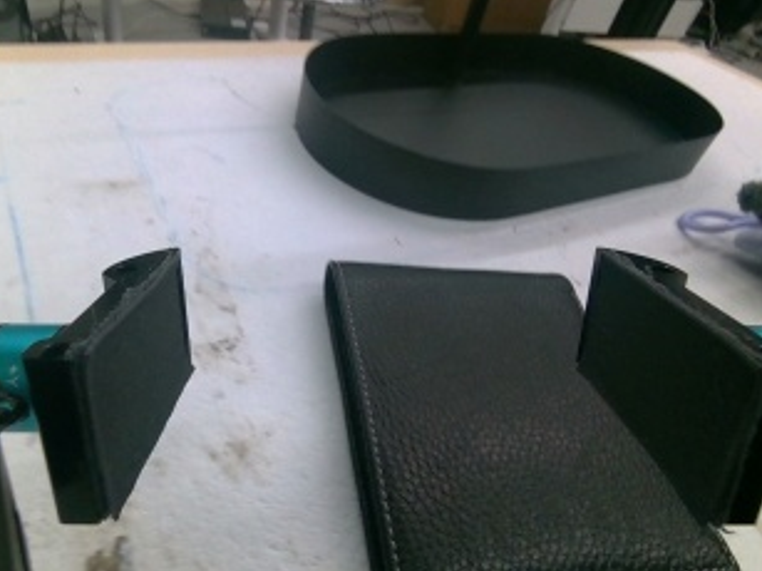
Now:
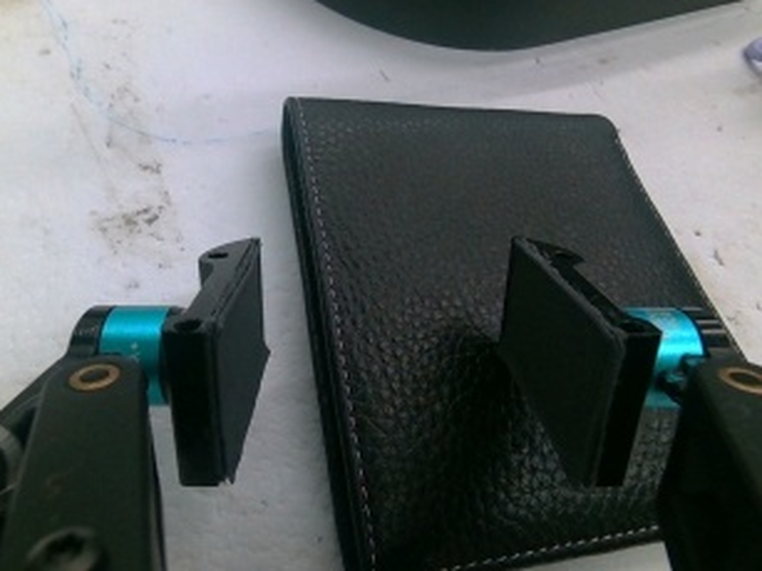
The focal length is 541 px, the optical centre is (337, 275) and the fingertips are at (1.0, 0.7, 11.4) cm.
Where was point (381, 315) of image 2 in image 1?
[402, 418]
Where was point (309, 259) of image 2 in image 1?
[347, 379]
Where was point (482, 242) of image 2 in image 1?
[474, 368]
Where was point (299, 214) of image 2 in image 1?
[339, 345]
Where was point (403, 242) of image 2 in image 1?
[416, 367]
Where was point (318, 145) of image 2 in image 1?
[354, 296]
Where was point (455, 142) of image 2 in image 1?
[452, 294]
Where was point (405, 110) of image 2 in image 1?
[415, 270]
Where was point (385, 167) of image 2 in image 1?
[402, 312]
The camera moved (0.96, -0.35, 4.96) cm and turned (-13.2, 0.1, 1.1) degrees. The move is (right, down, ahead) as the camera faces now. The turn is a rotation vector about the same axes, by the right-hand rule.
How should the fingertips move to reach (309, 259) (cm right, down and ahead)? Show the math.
Same point in image 1: (347, 379)
Lens distortion: small
With the camera's turn undone = (347, 379) rotated by (13.2, -0.1, -1.1) degrees = (347, 253)
Parallax in x = 347 - 309 = 38 px
Pixels from centre = 347 - 337 = 10 px
Depth = (focal length · move right - pixels from centre · move ahead) / parallax = (541 · 0.96 - 10 · 4.96) / 38 = (519.36 - 49.6) / 38 = 469.76 / 38 = 12.4 cm
Right of the camera = (x - centre x) · depth / focal length = (309 - 337) · 12.4 / 541 = -0.6 cm
Down from the camera = (y - centre y) · depth / focal length = (259 - 275) · 12.4 / 541 = -0.4 cm
Offset = (right, down, depth) - fingertips = (-0.6, -0.4, 12.4) - (1.0, 0.7, 11.4) = (-1.6, -1.1, 1.0) cm
Between the fingers? maybe
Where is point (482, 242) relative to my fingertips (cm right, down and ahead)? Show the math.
Same point in image 1: (474, 368)
Lens distortion: small, but the parallax is too slight for a reliable depth
Estimated depth ≈ 12.1 cm
Right of the camera = (x - centre x) · depth / focal length = (482 - 337) · 12.1 / 541 = 3.2 cm
Down from the camera = (y - centre y) · depth / focal length = (242 - 275) · 12.1 / 541 = -0.7 cm
Offset = (right, down, depth) - fingertips = (3.2, -0.7, 12.1) - (1.0, 0.7, 11.4) = (2.2, -1.4, 0.7) cm
Between the fingers? maybe
